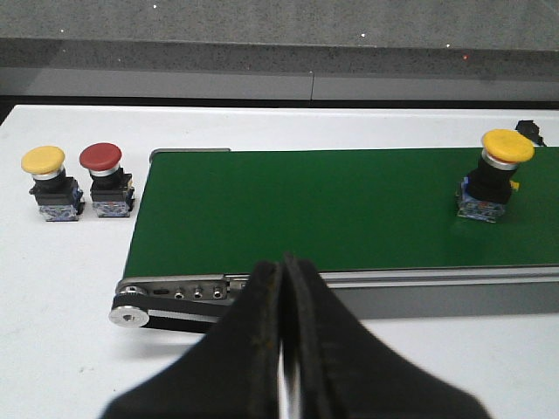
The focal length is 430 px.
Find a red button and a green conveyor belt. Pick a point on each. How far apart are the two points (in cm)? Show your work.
Red button: at (101, 156), depth ~ 41.3 cm
Green conveyor belt: at (350, 209), depth ~ 37.8 cm
Offset across the image ~ 23.9 cm
Depth offset = 41.3 - 37.8 = 3.5 cm
Straight-line distance = sqrt(offset across the image**2 + depth offset**2) = sqrt(23.9**2 + 3.5**2) = 24.2 cm
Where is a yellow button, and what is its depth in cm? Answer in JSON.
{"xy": [507, 146], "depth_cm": 34.2}
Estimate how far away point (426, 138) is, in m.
0.574
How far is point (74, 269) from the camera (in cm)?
40.7
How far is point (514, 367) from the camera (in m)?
0.350
